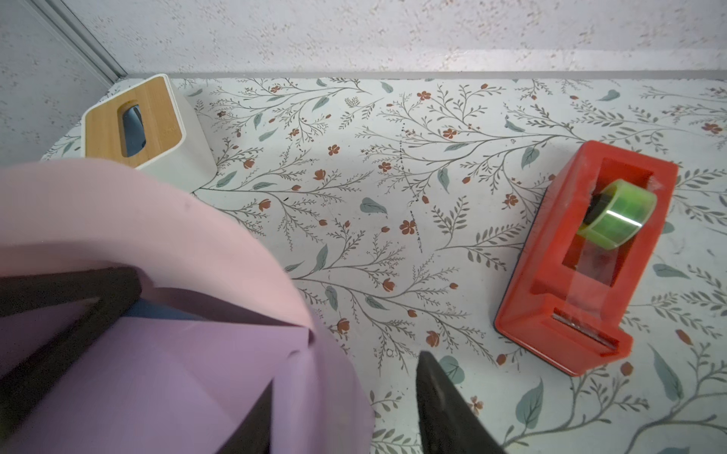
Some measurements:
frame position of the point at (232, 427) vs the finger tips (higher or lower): Lower.
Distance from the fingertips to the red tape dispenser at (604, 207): 0.189 meters.
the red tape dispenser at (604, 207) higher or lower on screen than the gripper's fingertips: Higher.
